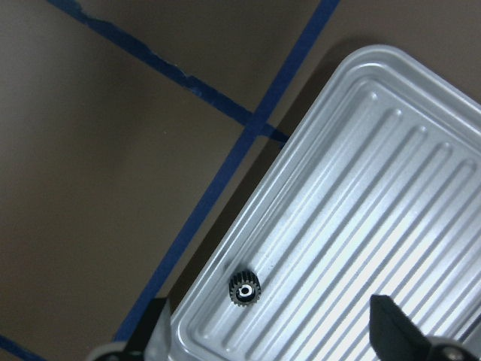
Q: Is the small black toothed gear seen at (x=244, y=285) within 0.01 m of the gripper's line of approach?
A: no
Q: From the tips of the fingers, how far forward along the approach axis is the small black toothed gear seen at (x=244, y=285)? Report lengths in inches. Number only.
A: 3.0
